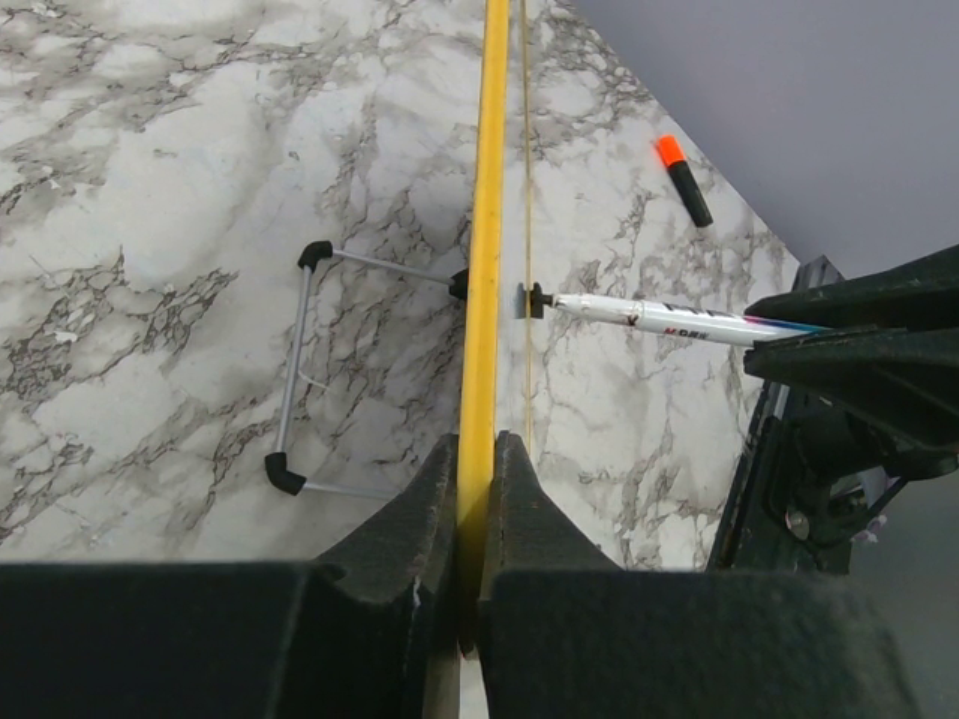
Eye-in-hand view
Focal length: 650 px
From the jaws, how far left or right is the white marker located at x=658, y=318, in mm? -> 54 to the right
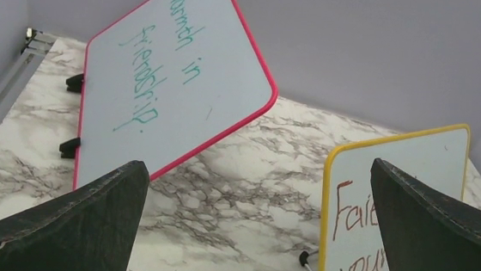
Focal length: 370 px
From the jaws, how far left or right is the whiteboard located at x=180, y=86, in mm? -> 119 to the left
